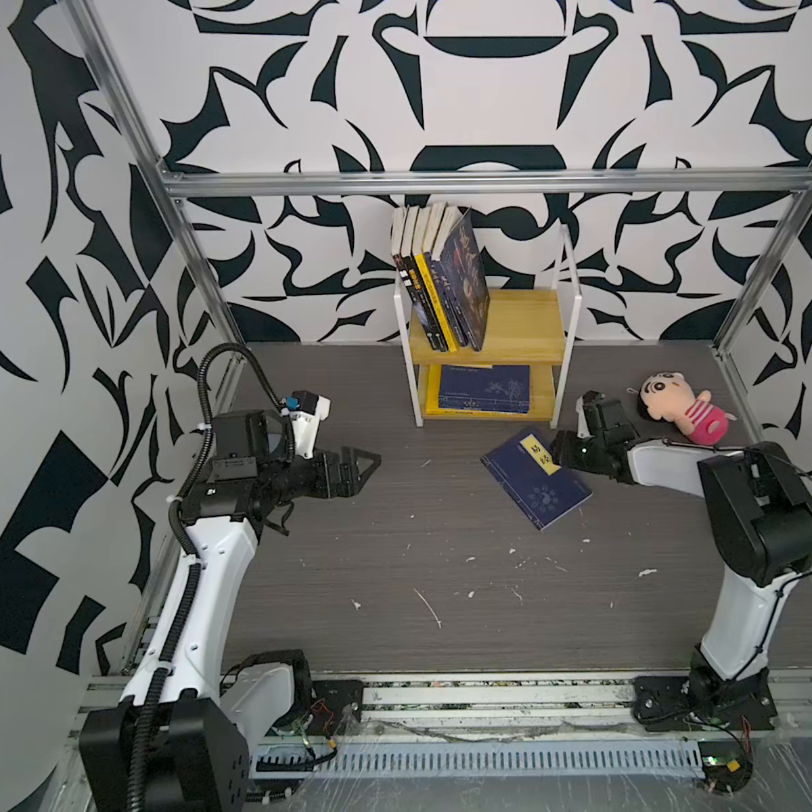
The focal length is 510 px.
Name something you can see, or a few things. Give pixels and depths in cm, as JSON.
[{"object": "black deer antler book", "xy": [427, 306], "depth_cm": 86.0}, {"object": "black book standing on shelf", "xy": [401, 262], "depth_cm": 80.0}, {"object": "yellow cartoon book on shelf", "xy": [434, 405], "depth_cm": 106.3}]
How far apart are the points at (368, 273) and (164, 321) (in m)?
0.418
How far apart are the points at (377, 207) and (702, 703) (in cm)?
96.6
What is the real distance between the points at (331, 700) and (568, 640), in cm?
37.1
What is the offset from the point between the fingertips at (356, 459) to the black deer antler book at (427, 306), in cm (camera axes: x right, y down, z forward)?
10.6, -24.7, 6.6
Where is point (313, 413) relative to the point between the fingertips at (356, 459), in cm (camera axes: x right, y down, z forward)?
-4.5, -7.4, -7.6
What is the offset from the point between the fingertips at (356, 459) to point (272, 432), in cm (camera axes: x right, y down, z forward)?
-8.2, -5.1, -13.5
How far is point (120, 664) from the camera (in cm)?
83.8
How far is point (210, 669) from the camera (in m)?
0.434
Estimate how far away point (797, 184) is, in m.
0.964
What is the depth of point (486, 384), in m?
1.061
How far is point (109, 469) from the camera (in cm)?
84.3
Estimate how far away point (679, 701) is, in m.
0.753
